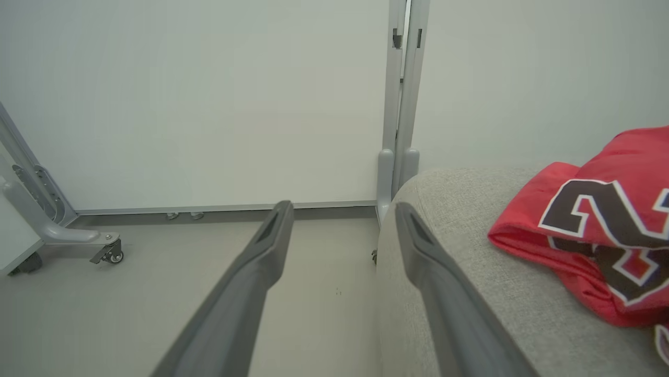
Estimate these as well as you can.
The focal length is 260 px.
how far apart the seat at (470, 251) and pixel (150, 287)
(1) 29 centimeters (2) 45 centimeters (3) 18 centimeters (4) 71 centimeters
4
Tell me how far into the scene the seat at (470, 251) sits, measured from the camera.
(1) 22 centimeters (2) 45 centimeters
1
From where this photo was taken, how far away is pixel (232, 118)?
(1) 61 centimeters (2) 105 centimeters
1
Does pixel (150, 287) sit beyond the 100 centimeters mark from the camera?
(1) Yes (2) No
2
